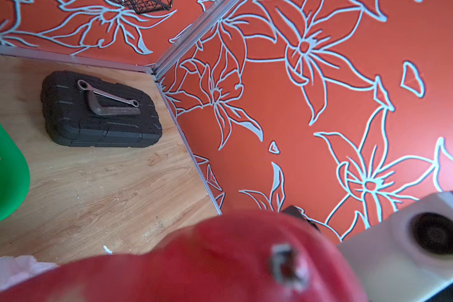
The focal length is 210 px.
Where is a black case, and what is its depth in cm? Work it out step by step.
Position in the image: (99, 131)
Edges: (100, 146), (101, 80)
Apparent size = √((101 − 100)² + (146 − 80)²) = 66 px
True size ≈ 14.2 cm
Depth = focal length × true size ÷ apparent size = 210 × 14.2 ÷ 66 = 45.2 cm
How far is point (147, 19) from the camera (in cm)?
57.7
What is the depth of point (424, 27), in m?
0.475
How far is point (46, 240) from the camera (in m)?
0.359
